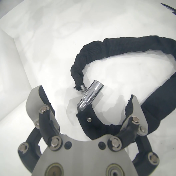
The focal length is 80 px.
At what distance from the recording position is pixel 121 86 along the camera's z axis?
5.82 inches

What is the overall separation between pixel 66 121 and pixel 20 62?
0.692ft

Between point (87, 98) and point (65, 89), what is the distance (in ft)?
0.23

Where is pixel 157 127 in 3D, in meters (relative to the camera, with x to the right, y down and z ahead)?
(0.098, 0.055, 0.106)

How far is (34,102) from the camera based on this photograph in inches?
3.40

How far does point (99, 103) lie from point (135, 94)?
66 mm

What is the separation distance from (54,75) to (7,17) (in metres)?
0.46

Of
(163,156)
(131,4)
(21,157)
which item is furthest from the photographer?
(131,4)

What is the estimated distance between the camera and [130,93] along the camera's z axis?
0.463ft

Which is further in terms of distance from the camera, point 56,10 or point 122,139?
point 56,10

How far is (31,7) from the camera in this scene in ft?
0.97

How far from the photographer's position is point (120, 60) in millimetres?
161

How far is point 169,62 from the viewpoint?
0.460 ft

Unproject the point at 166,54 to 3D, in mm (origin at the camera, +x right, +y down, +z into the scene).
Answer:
(150, -64, 145)

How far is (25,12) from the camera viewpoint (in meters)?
0.29

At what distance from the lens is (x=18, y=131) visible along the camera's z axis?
0.544ft

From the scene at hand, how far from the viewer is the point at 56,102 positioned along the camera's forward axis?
0.17 meters

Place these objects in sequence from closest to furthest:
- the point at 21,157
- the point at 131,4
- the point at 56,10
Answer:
the point at 21,157
the point at 131,4
the point at 56,10

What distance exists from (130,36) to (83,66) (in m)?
0.12

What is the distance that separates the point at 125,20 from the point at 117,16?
0.02 meters

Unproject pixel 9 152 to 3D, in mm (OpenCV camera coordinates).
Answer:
(-181, 149, 157)

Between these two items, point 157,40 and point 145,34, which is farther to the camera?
point 145,34

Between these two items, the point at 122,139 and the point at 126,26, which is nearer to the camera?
the point at 122,139
